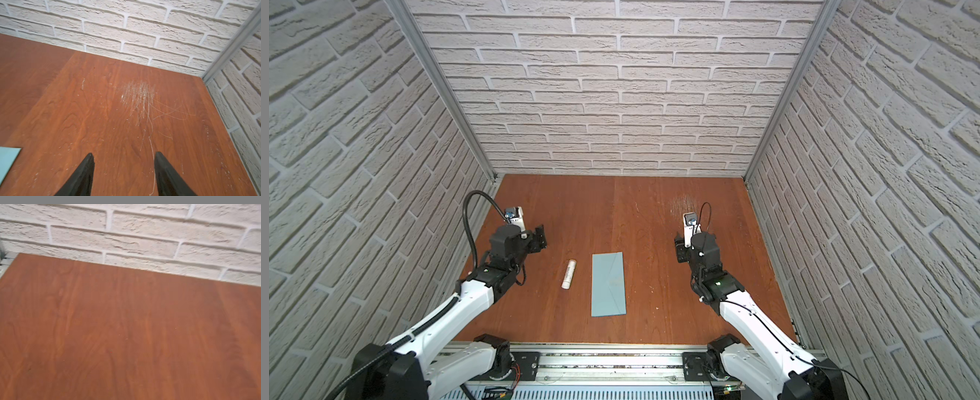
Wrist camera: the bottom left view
Q: Let me know whether the spot at pixel <174, 309> is farther from the camera than 25 inches.
A: Nope.
Q: How far would I have to move to get from the spot at pixel <61, 300> to the spot at pixel <134, 297> in a straight line? Tell me briefly.
A: Estimated: 6.4 inches.
Q: In terms of depth, which comes first from the camera: the spot at pixel <78, 256> or the spot at pixel <134, 297>? Tell me briefly.
A: Should be the spot at pixel <134, 297>.
Q: Is the spot at pixel <148, 289> further back in the scene than the spot at pixel <61, 300>?
A: Yep.
